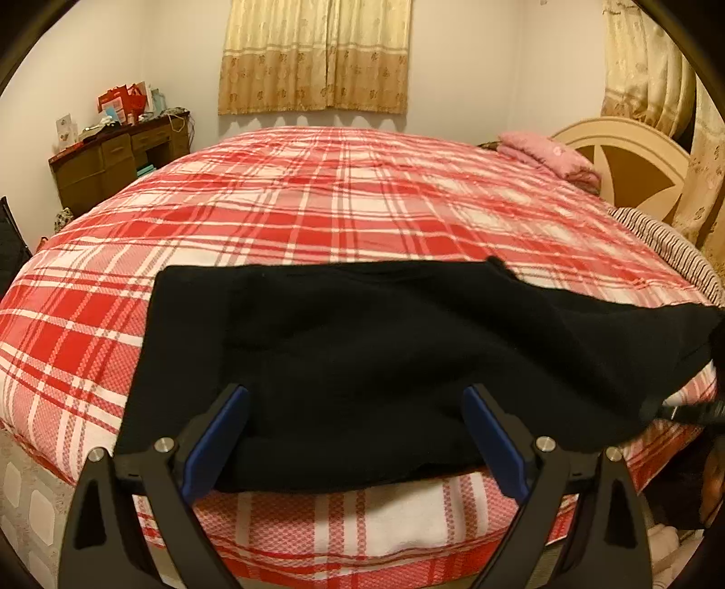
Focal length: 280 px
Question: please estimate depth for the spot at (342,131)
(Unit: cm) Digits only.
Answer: 102.0

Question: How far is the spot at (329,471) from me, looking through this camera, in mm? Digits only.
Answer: 98

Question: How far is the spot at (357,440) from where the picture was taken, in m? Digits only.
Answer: 0.113

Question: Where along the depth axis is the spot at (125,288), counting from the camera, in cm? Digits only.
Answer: 16.3

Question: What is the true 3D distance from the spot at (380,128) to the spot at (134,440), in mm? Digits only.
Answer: 2358

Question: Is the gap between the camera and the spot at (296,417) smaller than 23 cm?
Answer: yes

